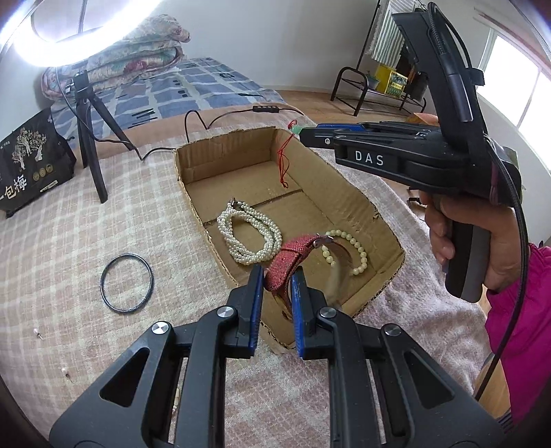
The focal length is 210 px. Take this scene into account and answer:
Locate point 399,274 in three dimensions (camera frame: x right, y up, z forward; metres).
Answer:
(0.173, -0.080, 0.252)

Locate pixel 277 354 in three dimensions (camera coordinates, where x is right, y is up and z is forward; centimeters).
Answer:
(0.1, -12.8, 16.9)

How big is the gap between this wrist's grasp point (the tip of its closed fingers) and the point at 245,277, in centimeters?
9.0

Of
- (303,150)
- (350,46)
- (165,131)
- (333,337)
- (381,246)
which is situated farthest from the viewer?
(350,46)

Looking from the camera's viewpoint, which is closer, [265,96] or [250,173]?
[250,173]

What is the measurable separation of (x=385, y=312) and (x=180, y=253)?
249mm

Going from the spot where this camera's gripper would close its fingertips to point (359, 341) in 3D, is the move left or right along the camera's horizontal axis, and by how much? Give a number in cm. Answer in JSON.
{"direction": "right", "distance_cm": 2.8}

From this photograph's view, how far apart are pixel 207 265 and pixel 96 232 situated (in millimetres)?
168

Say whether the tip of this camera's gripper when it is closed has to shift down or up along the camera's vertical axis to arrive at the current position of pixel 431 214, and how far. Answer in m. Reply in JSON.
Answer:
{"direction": "up", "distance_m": 0.037}

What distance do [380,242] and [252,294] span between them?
18.8 centimetres

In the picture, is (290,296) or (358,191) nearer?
(290,296)

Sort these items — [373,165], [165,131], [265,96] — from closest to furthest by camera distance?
[373,165] < [165,131] < [265,96]

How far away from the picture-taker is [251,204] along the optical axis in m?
0.273

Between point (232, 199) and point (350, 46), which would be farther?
point (350, 46)

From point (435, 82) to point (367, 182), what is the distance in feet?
0.974

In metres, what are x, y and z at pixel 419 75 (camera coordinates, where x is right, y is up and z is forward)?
(1.510, 1.490, 1.461)

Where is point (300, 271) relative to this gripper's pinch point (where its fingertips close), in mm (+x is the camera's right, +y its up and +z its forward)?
(14, 5, -18)

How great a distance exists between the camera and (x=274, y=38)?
1200mm

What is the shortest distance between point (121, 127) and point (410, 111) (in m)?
3.264

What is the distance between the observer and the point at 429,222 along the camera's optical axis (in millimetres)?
124

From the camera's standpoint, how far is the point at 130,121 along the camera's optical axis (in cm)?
41.7

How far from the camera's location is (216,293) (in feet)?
0.648

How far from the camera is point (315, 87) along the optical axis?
173.7 cm

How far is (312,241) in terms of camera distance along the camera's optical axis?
4.85 inches

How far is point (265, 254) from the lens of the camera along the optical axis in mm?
218

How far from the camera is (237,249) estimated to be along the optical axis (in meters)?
0.220

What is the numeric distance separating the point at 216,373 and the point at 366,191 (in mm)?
350
